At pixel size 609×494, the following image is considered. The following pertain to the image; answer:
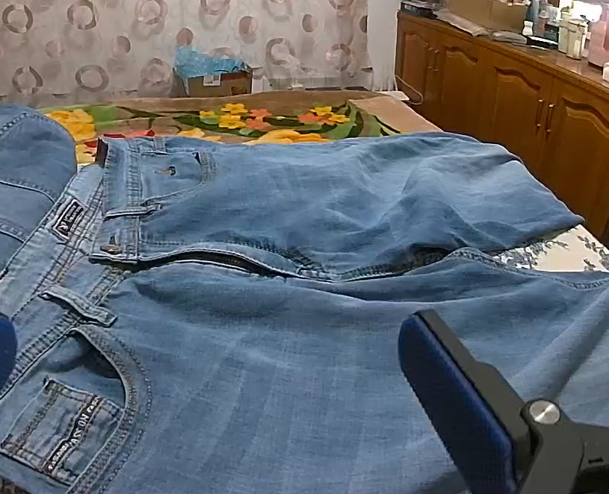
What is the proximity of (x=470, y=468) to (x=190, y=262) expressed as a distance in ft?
0.95

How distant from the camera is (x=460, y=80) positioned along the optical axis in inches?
73.97

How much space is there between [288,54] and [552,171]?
4.521 ft

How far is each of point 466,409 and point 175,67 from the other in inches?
86.97

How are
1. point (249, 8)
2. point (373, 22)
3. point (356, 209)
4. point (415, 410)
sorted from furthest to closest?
point (373, 22) > point (249, 8) > point (356, 209) > point (415, 410)

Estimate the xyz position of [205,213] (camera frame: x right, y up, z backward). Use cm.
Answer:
(-8.8, 3.0, -39.9)

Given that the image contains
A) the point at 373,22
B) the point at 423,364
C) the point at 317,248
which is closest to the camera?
the point at 423,364

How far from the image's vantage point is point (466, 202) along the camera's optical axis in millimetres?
458

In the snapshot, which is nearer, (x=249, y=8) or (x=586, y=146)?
(x=586, y=146)

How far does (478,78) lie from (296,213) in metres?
1.68

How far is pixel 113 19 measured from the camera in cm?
179.3

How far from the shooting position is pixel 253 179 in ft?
1.45

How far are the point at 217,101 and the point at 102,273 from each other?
1279 mm

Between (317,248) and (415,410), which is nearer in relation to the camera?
(415,410)

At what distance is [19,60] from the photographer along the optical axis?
68.43 inches

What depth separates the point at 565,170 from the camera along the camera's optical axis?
4.601 ft

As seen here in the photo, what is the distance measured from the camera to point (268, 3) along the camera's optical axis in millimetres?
1978

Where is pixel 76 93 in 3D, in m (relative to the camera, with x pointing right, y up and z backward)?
(-1.088, 0.732, -1.928)

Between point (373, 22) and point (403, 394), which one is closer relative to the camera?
point (403, 394)

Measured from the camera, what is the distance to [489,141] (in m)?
1.79

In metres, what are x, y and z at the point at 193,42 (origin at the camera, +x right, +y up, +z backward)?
(-0.504, 0.972, -1.980)

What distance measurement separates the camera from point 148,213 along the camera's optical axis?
39.2cm

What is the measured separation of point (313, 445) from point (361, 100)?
60.10 inches
